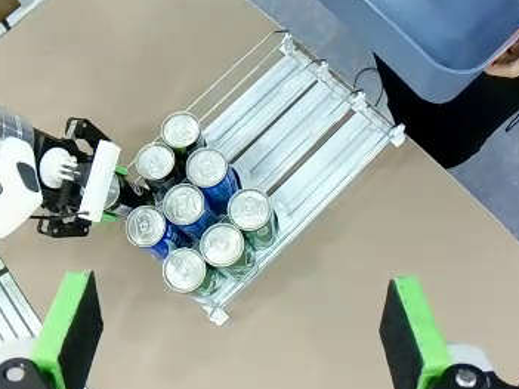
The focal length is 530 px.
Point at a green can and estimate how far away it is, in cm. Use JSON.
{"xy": [252, 212], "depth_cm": 61.4}
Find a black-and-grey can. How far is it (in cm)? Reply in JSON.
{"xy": [185, 271], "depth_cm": 59.9}
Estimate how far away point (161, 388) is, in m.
0.69
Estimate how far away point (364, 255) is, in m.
0.71
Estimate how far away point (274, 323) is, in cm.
69.4
